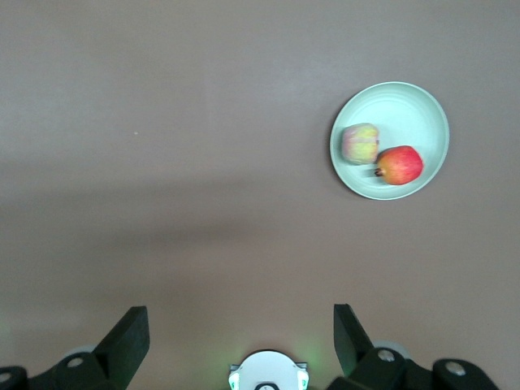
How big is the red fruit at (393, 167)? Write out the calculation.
True span ≈ 7.9 cm
Opposite edges: (376, 173), (420, 158)
Apparent span = sqrt((420 - 376)^2 + (173 - 158)^2) = 46 px
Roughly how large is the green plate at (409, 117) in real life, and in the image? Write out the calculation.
True span ≈ 22.8 cm
Opposite edges: (389, 82), (389, 199)
Apparent span = 199 - 82 = 117 px
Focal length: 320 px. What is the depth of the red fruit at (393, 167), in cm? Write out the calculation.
Distance from the camera = focal length * true span / apparent span = 320 * 7.9 / 46 = 55.0 cm
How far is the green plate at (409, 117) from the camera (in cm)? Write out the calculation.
Distance from the camera = focal length * true span / apparent span = 320 * 22.8 / 117 = 62.4 cm
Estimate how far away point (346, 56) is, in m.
0.592
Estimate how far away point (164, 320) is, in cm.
72.5
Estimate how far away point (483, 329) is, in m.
0.719
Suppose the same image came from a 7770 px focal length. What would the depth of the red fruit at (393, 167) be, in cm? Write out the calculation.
Distance from the camera = focal length * true span / apparent span = 7770 * 7.9 / 46 = 1334.4 cm
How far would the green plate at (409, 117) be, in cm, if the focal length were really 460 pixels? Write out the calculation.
Distance from the camera = focal length * true span / apparent span = 460 * 22.8 / 117 = 89.6 cm
